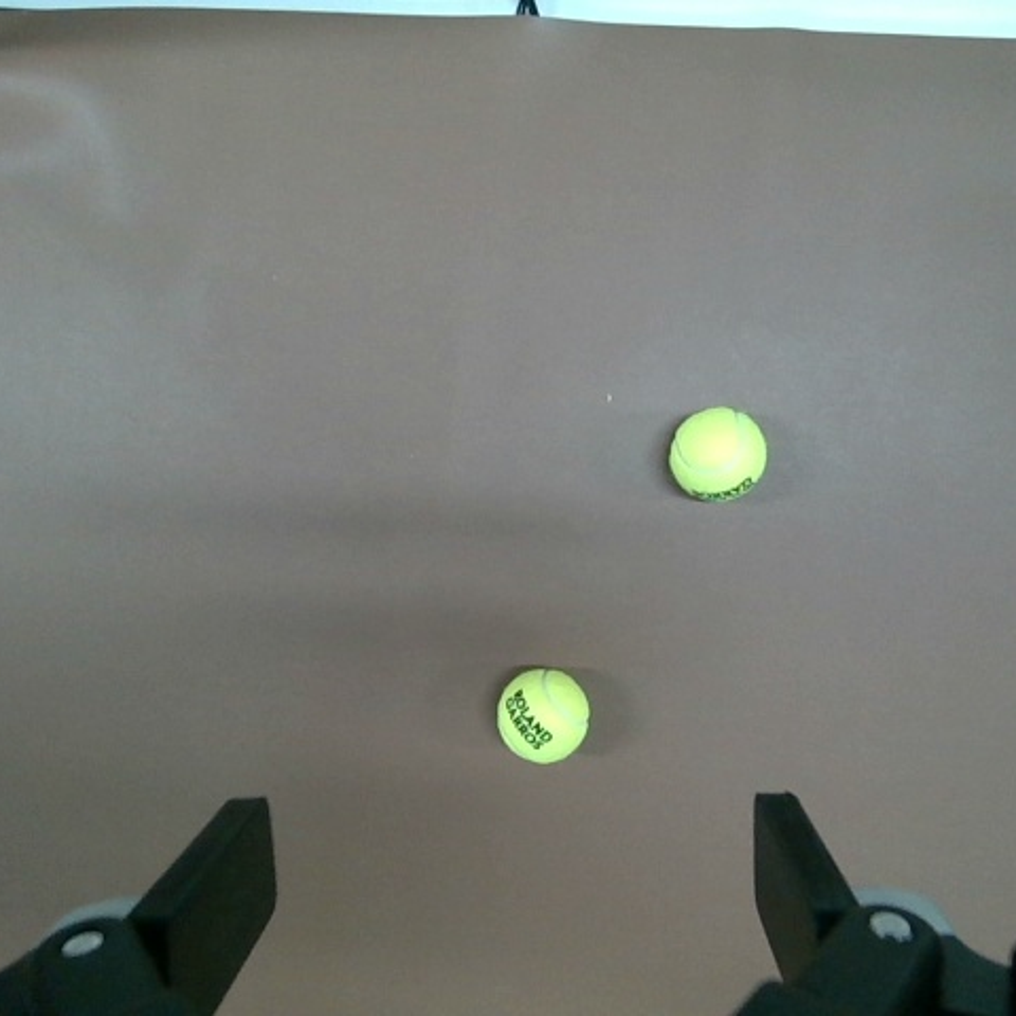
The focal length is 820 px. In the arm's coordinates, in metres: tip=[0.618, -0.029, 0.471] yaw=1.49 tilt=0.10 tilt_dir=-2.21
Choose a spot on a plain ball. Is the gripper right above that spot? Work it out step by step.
Plain ball: pixel (716, 454)
Where the gripper would land: (602, 551)
Error right in the picture ~ 0.081 m
Error up in the picture ~ 0.074 m
Picture right, in the arm's axes = (cos(yaw), sin(yaw)) = (cos(1.49), sin(1.49)) = (0.081, 0.997)
Picture up, in the arm's axes = (-sin(yaw), cos(yaw)) = (-0.997, 0.081)
Move = error right * picture right + error up * picture up = 0.081 * (0.081, 0.997) + 0.074 * (-0.997, 0.081) = (-0.067, 0.087) m
Target = tip + move = (0.618, -0.029) + (-0.067, 0.087) = (0.551, 0.058) m
Length of the move = sqrt((-0.067)**2 + 0.087**2) = 0.110 m
Lined up (within 0.02 m)? 0.110 >= 0.02, so no
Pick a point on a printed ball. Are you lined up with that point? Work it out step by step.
Printed ball: pixel (545, 714)
Where the gripper would land: (602, 551)
Error right in the picture ~ -0.040 m
Error up in the picture ~ -0.112 m
Picture right, in the arm's axes = (cos(yaw), sin(yaw)) = (cos(1.49), sin(1.49)) = (0.081, 0.997)
Picture up, in the arm's axes = (-sin(yaw), cos(yaw)) = (-0.997, 0.081)
Move = error right * picture right + error up * picture up = -0.040 * (0.081, 0.997) + (-0.112) * (-0.997, 0.081) = (0.108, -0.049) m
Target = tip + move = (0.618, -0.029) + (0.108, -0.049) = (0.726, -0.078) m
Length of the move = sqrt(0.108**2 + (-0.049)**2) = 0.119 m
Lined up (within 0.02 m)? 0.119 >= 0.02, so no
